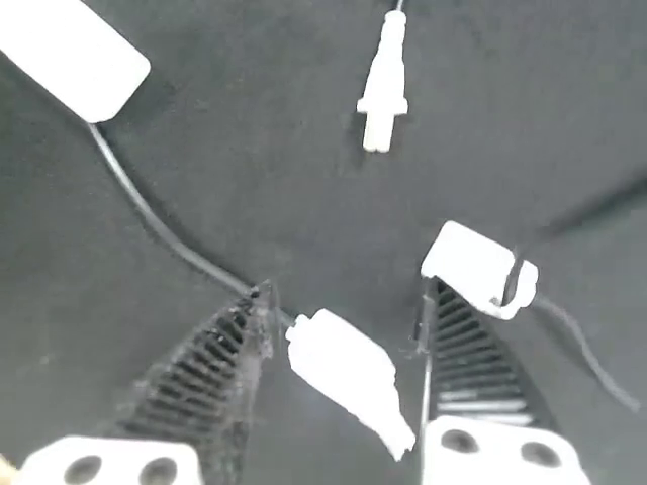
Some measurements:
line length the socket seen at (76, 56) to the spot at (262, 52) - 7.1 cm
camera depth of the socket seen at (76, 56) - 17.5 cm
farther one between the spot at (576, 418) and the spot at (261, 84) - The spot at (576, 418)
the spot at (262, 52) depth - 18.8 cm
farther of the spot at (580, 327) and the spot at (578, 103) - The spot at (580, 327)
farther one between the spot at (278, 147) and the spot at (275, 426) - The spot at (275, 426)
